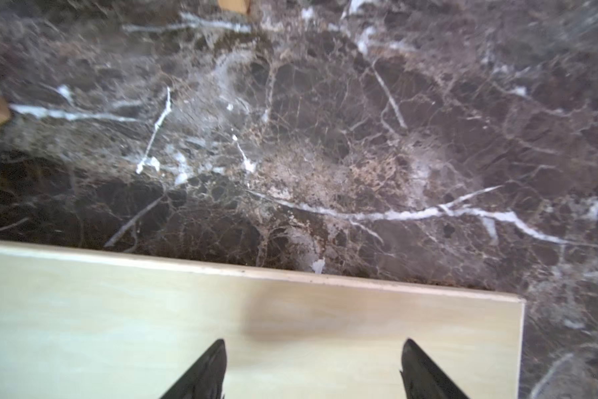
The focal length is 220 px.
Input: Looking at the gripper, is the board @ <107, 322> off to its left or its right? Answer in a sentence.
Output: Relative to my fingers, the board @ <107, 322> is on my left.
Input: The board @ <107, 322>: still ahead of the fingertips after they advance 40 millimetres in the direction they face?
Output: No.
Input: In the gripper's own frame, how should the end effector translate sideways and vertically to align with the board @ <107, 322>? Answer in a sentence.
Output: To center the board @ <107, 322> on the tool axis, the gripper moves 127 millimetres left and 32 millimetres down.
